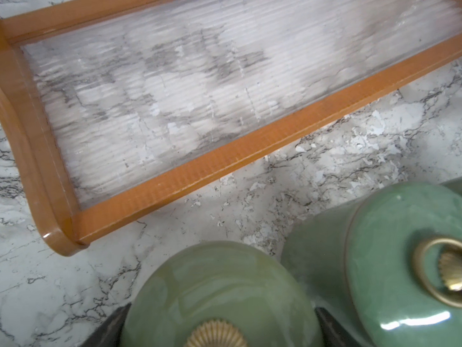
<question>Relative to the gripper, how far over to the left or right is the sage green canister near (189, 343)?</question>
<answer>left 9 mm</answer>
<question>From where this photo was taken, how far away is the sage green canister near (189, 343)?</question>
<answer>66 mm</answer>
